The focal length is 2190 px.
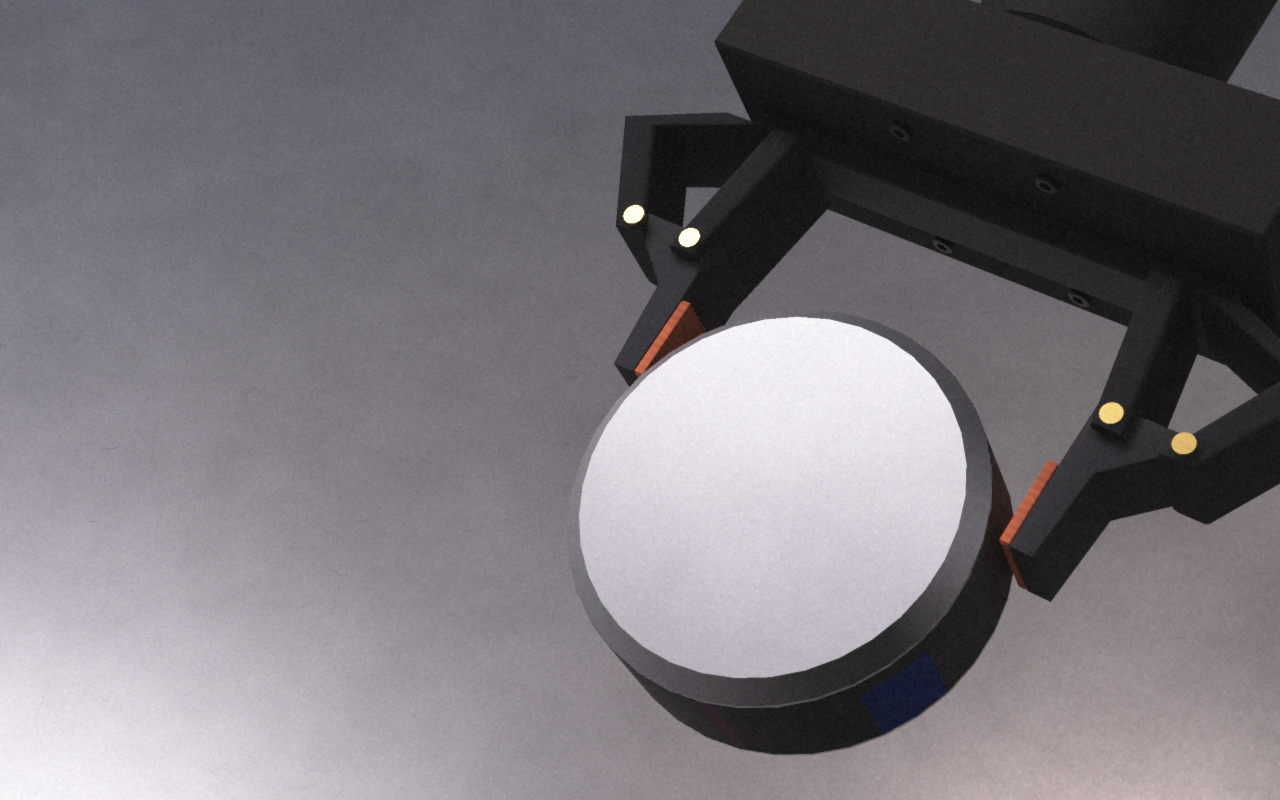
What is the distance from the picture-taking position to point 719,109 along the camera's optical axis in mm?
1033

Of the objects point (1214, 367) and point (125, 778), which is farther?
point (1214, 367)

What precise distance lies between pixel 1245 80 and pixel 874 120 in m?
0.681

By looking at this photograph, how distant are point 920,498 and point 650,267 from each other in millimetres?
100

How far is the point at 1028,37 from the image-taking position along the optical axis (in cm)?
43.7

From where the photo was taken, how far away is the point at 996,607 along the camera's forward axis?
422 mm

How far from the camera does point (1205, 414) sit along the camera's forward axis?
2.964 ft

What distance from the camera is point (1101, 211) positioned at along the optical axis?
0.427 metres

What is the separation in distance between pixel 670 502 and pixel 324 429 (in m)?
0.460

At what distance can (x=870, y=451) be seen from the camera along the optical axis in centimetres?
41.7

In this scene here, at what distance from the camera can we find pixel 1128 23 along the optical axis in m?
0.439

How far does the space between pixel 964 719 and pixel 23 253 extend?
0.443 metres

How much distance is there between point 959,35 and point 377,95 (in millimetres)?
615

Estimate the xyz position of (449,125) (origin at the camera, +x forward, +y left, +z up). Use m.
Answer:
(1.011, 0.088, 0.127)

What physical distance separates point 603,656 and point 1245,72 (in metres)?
0.495

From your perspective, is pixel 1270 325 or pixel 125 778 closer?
pixel 1270 325

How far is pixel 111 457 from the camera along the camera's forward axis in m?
0.848

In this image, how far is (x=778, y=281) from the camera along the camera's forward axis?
37.28 inches

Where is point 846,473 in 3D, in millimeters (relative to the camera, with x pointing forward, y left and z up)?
(416, -39, -14)

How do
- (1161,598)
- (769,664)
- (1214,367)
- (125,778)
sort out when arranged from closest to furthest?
(769,664), (125,778), (1161,598), (1214,367)

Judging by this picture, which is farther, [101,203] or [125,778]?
[101,203]

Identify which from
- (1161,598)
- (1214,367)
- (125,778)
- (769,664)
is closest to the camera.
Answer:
(769,664)

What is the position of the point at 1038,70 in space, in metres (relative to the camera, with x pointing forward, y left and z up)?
(0.433, -0.079, 0.065)
